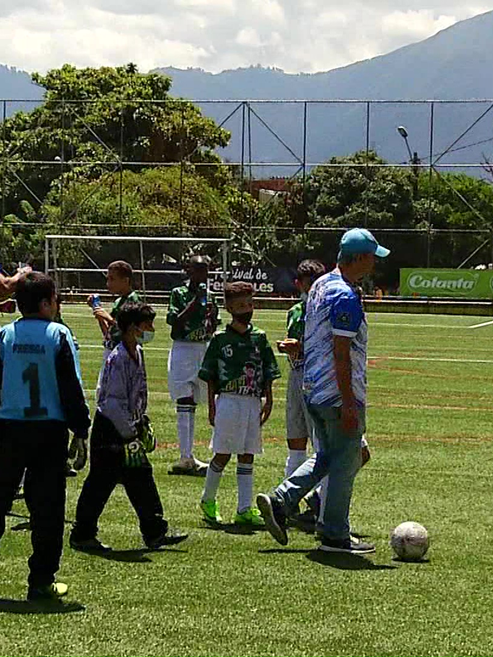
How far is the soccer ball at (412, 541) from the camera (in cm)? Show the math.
Edges: (409, 521), (409, 562)
Physical size ≈ 26.2 cm
Size in pixels = 562 - 521 = 41 px
Focal length ≈ 1310 px
Depth = focal length * physical size / size in pixels = 1310 * 26.2 / 41 = 837.1 cm
